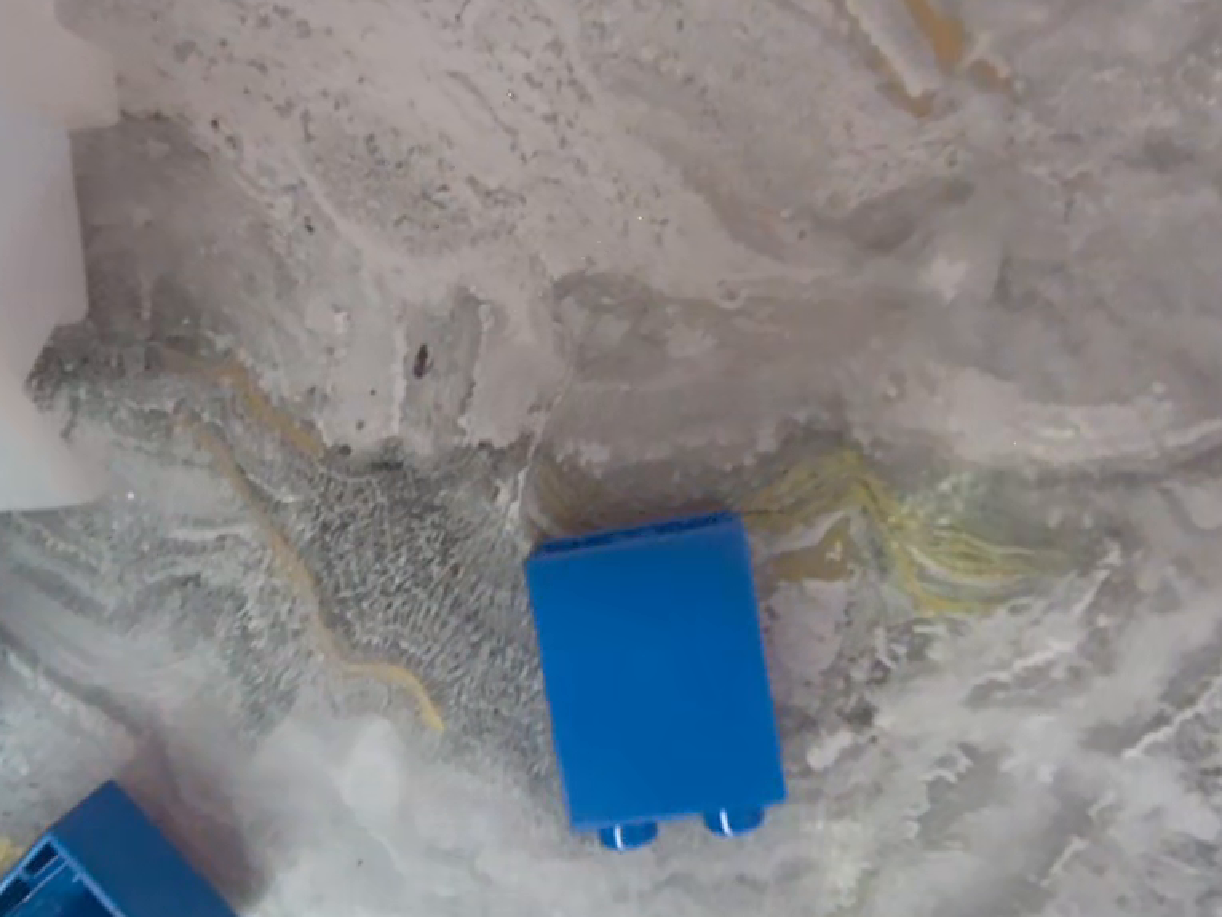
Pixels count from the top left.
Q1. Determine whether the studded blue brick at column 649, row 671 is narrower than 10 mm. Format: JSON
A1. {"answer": false}

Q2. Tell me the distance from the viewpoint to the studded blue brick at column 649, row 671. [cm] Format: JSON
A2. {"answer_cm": 15.3}

